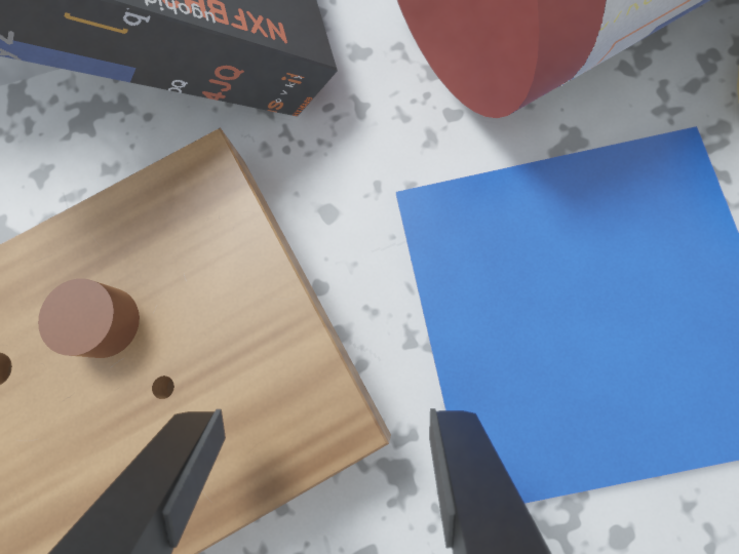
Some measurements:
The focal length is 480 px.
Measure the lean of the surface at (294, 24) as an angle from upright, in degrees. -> 46
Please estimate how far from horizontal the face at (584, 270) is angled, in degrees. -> 0
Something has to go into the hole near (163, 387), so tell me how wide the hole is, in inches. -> 0.2
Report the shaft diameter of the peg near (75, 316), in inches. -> 0.7
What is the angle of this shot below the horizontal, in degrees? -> 77
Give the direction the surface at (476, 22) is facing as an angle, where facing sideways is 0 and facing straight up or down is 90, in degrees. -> 0
